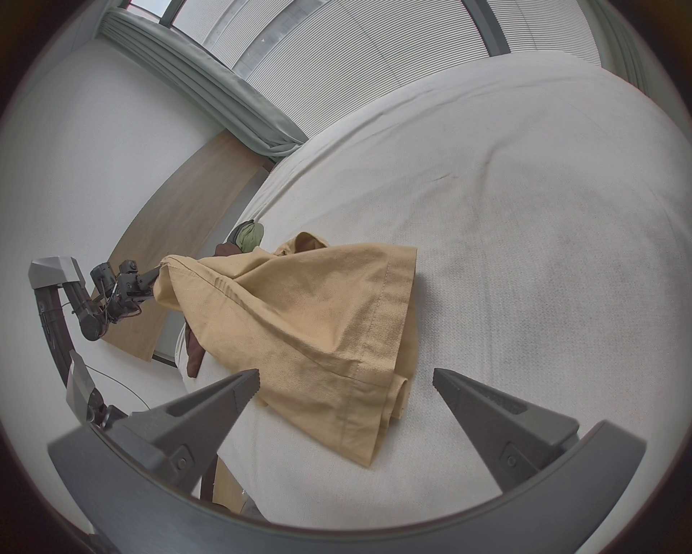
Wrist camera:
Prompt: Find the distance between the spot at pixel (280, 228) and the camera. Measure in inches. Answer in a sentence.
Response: The spot at pixel (280, 228) is at a depth of 17.7in.

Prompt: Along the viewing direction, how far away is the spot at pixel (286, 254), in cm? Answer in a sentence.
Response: The distance between the lens and the spot at pixel (286, 254) is 19.1cm.

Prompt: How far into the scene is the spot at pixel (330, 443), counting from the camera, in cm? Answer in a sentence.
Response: From where the picture was taken, the spot at pixel (330, 443) is about 10.8cm away.

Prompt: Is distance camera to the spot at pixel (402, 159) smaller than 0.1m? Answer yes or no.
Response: no

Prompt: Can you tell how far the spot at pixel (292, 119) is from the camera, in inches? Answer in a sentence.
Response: The estimated depth of the spot at pixel (292, 119) from the camera is 39.3in.

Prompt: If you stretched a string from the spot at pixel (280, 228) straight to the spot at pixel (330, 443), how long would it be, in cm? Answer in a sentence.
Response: The real-world distance between the spot at pixel (280, 228) and the spot at pixel (330, 443) is approximately 44.8cm.

